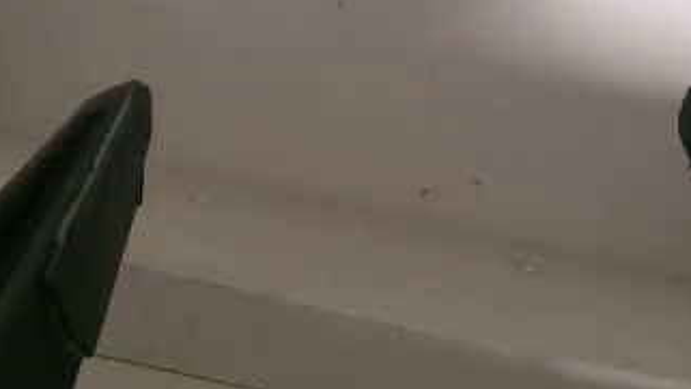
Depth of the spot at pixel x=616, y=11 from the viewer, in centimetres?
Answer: 23.1 cm
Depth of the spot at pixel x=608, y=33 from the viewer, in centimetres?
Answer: 23.2 cm
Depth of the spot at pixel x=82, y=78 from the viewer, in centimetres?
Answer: 25.0 cm
